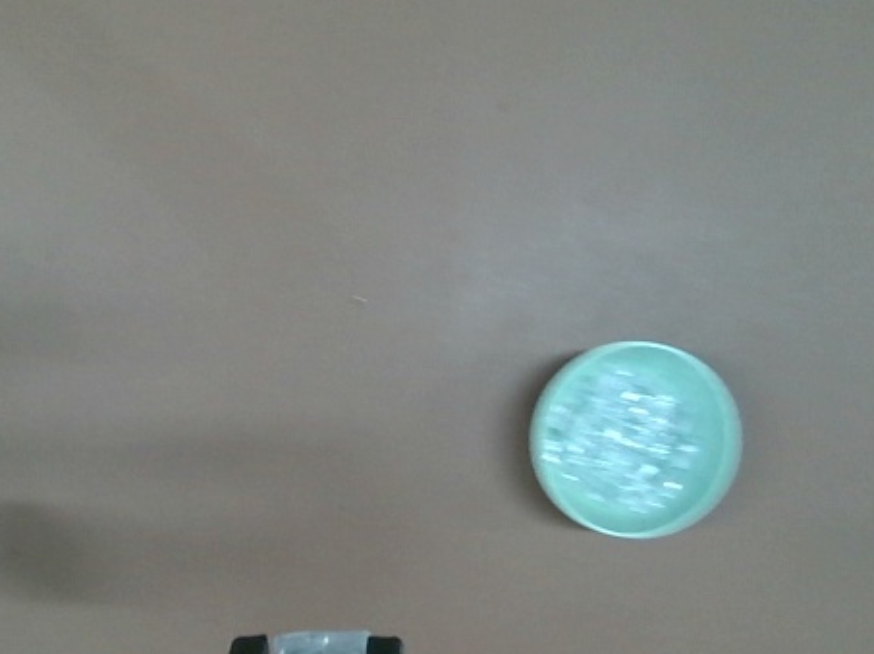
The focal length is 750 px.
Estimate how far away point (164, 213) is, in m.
0.568
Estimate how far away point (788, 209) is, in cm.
54.0
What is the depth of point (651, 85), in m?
0.539
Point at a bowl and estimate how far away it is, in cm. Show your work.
Pixel: (635, 438)
Edges: (529, 440), (741, 440)
Size in the image = 741 - 529 = 212 px
Actual size ~ 14.4 cm
Distance from the camera = focal length * actual size / size in the image = 750 * 14.4 / 212 = 50.9 cm
